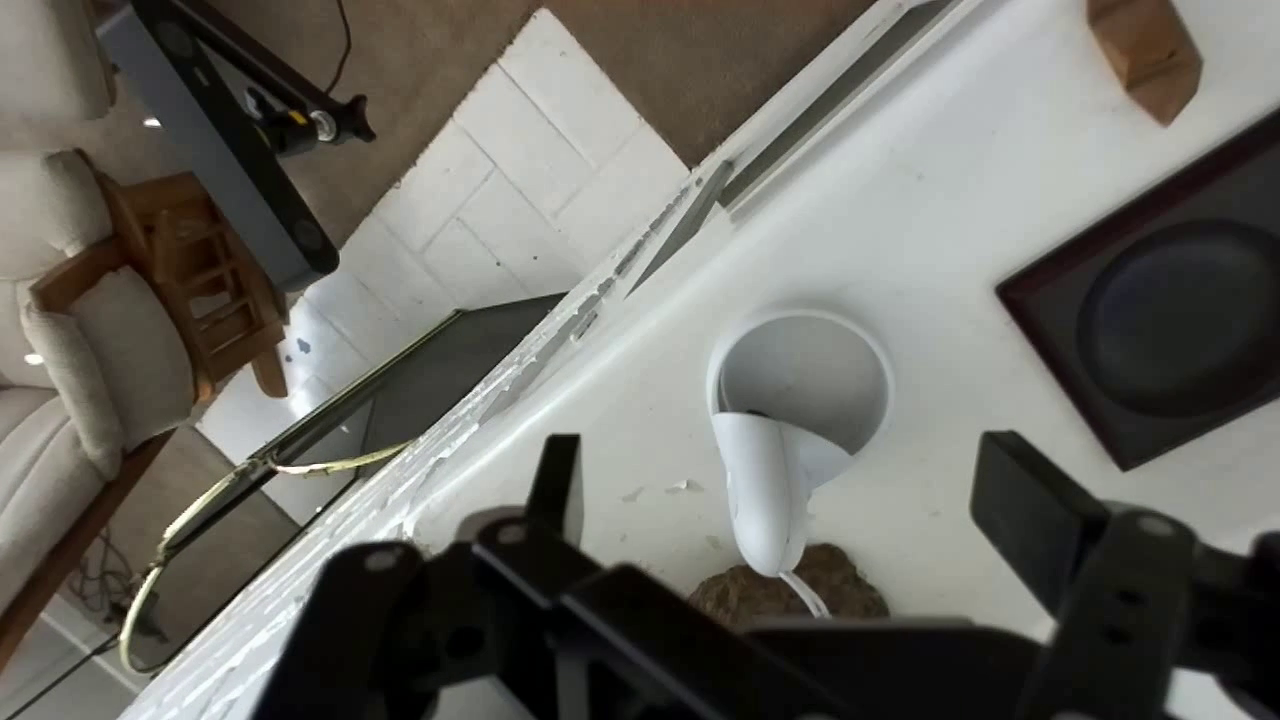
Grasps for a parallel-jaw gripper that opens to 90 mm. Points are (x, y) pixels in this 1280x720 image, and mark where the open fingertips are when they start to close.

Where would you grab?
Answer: [[714, 473], [828, 542]]

